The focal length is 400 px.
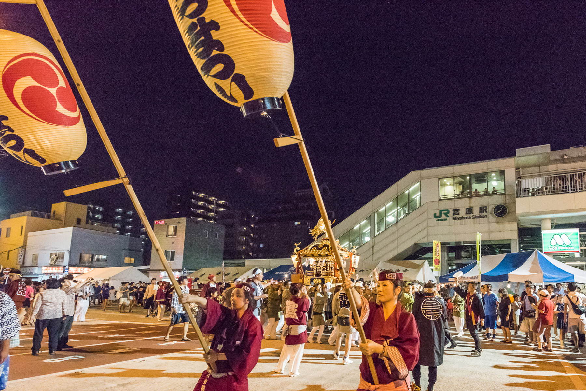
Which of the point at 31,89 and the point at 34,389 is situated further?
the point at 34,389

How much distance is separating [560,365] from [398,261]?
18.0 metres

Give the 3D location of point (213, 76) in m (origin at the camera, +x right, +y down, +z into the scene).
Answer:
(-0.71, -1.06, 3.53)

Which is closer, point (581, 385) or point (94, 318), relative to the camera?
point (581, 385)

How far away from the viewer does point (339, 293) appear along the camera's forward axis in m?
9.74

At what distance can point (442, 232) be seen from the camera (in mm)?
29625

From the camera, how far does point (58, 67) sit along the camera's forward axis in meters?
4.55

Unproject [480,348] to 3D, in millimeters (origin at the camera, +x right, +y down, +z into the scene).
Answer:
(4989, 4070, 10562)

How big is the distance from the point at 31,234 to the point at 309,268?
46447mm

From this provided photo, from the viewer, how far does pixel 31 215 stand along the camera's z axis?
54.1 metres

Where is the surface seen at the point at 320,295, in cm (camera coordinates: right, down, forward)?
(85, 304, 1210)

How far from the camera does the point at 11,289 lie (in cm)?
1101

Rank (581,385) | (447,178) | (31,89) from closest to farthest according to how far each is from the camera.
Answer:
(31,89)
(581,385)
(447,178)

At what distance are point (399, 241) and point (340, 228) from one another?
19.8 ft

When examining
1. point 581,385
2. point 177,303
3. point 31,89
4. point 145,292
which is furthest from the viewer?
point 145,292

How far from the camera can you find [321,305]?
12.0m

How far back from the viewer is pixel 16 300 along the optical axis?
11.1 m

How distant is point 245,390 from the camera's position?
11.6 ft

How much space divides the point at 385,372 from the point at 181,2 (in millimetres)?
3718

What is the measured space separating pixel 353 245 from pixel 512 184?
13031 mm

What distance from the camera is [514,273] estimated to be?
56.5 feet

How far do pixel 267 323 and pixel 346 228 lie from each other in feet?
75.1
